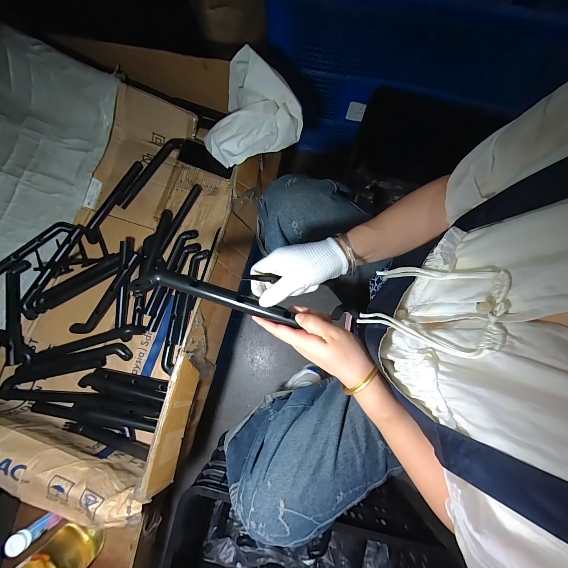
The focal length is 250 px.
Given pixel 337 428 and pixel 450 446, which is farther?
pixel 337 428

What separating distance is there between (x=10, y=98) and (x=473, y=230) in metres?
1.006

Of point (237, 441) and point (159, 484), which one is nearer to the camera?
point (159, 484)

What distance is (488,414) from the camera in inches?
7.18

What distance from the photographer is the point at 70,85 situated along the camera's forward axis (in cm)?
59.4

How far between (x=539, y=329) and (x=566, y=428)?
6.4 centimetres

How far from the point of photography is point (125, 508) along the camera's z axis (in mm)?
434

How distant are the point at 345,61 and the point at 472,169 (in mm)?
593

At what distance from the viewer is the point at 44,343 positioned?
60.4 centimetres

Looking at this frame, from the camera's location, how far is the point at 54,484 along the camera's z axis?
1.440 feet

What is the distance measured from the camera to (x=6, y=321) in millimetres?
589

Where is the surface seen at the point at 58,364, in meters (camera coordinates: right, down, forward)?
(-0.528, 0.188, 0.594)

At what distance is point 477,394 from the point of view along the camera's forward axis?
0.184 m

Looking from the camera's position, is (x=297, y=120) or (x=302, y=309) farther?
(x=297, y=120)

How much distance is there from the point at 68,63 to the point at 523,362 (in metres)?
0.968

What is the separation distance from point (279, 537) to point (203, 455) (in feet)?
1.701

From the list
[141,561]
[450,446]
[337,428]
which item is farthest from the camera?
[141,561]

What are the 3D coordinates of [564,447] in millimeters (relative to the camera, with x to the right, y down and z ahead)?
(164, 96, 148)

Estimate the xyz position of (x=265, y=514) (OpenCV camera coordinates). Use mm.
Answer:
(-26, 326, 359)

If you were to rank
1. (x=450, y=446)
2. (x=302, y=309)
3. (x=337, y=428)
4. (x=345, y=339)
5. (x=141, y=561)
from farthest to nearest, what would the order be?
(x=141, y=561) > (x=337, y=428) > (x=302, y=309) > (x=345, y=339) > (x=450, y=446)

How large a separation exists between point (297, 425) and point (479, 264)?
1.255 ft

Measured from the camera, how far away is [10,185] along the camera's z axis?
61.8 cm

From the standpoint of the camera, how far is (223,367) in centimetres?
83.1
